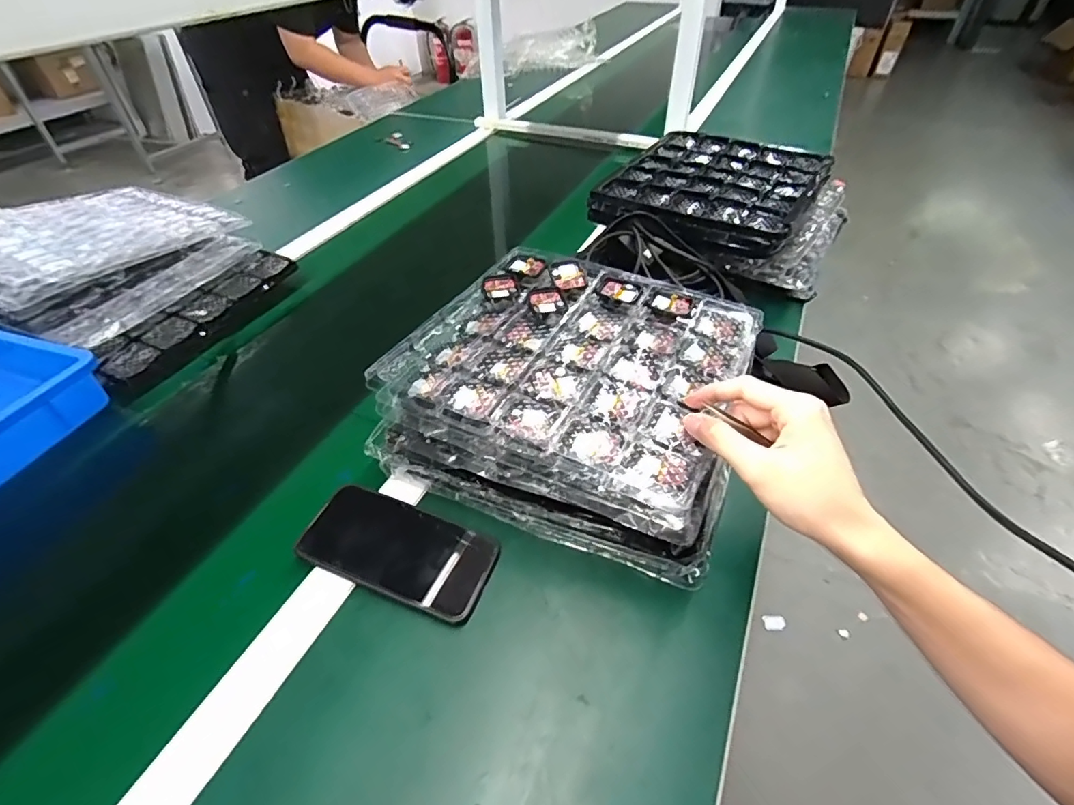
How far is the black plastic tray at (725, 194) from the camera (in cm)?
74.1
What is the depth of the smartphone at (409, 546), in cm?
43.2
